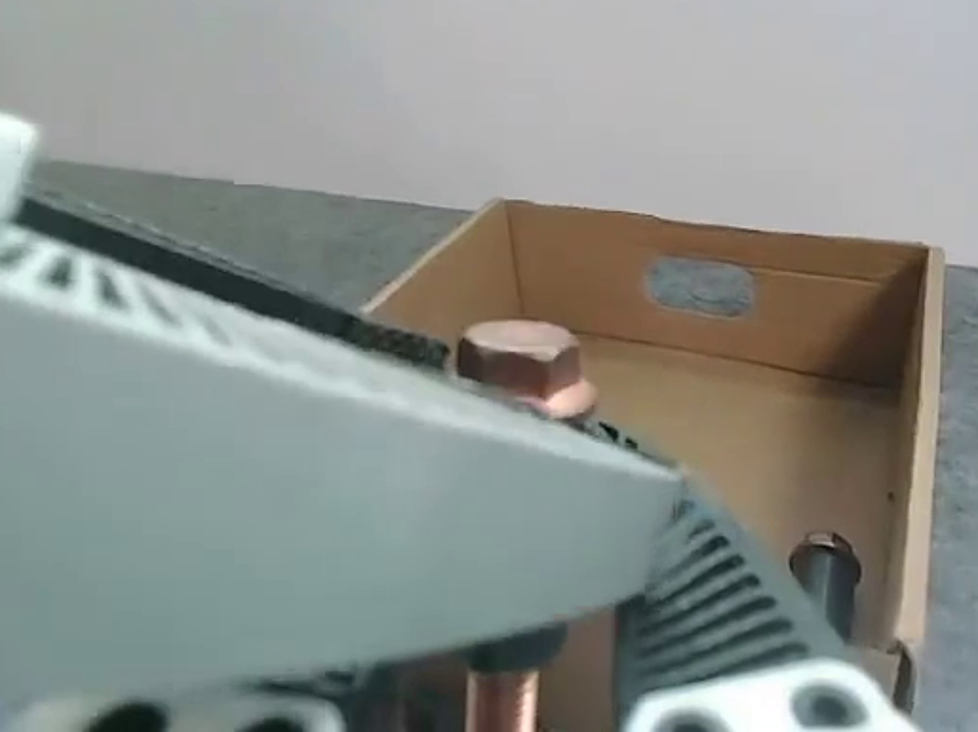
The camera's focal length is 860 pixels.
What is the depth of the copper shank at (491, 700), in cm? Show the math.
Real span ~ 1.0 cm
Edge pixels: (467, 700), (537, 700)
Span in pixels = 537 - 467 = 70 px
Depth = focal length * real span / span in pixels = 860 * 1.0 / 70 = 12.3 cm
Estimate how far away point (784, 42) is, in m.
0.431
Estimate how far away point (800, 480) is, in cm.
31.3
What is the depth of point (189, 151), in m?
0.602
